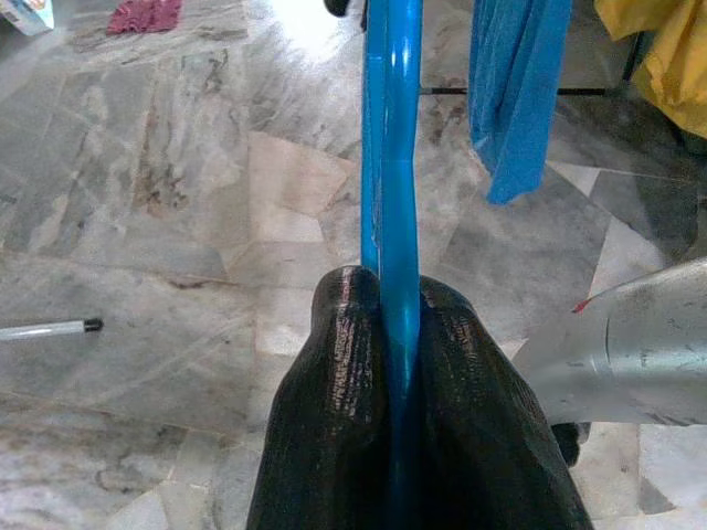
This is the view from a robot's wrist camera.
Estimate the distance from the camera to the spot at pixel (x=118, y=250).
(1) 52.1 cm (2) 199.6 cm (3) 390.7 cm (4) 102.0 cm
Answer: (4) 102.0 cm
The spot at pixel (x=574, y=145) is how far from the camera?
(1) 113.5 cm (2) 215.7 cm
Answer: (1) 113.5 cm
the depth at the spot at pixel (x=619, y=310)?
(1) 30.6 cm (2) 48.9 cm
Answer: (1) 30.6 cm
Is it the case that the spot at pixel (x=22, y=494) lies farther from the camera than the spot at pixel (x=537, y=240)?
(1) Yes (2) No
Answer: (2) No
Compute the depth of the spot at pixel (x=675, y=180) in camera coordinates.
(1) 27.1 cm (2) 13.7 cm (3) 53.4 cm (4) 105.1 cm
Answer: (4) 105.1 cm
what's the real distance the spot at pixel (x=537, y=240) to the spot at pixel (x=65, y=293)
(1) 65.8 cm (2) 103.3 cm
Answer: (2) 103.3 cm
Distance of the spot at pixel (x=65, y=293) from the lens?
(1) 96.5 cm (2) 174.3 cm
Answer: (1) 96.5 cm
